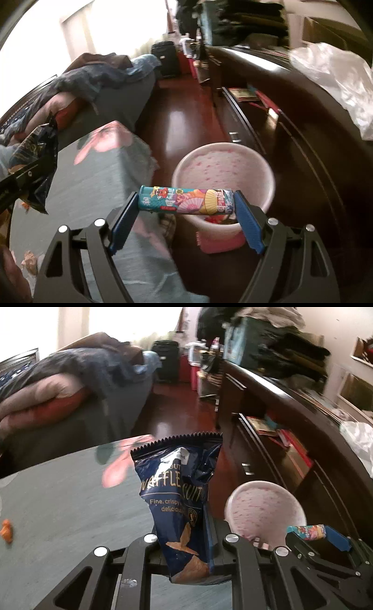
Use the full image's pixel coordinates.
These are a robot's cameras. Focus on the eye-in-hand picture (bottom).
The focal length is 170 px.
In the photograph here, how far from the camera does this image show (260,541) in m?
0.490

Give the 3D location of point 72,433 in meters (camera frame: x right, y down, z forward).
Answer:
(-0.388, -0.087, 0.460)

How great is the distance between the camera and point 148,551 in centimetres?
6.6

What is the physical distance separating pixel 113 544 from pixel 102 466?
6.66 inches

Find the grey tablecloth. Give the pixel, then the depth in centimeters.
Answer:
[59, 500], 22.7 centimeters

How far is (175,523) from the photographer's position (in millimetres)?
68

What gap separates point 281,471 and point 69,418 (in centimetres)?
78.4

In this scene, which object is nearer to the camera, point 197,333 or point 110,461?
point 110,461

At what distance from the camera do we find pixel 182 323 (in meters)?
2.101

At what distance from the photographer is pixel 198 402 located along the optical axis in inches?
77.88

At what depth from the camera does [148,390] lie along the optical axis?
4.852ft

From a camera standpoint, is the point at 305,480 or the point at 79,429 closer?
the point at 305,480

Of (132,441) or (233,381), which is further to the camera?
(233,381)

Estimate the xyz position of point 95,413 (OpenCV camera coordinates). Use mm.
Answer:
(-325, -164, 509)

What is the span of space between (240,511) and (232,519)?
0.182 metres

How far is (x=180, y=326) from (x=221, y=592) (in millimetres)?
3139

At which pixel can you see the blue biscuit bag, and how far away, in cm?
[182, 503], 7.6 cm

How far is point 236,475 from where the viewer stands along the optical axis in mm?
991

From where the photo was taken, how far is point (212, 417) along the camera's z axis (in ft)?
5.558

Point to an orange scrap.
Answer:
(6, 528)
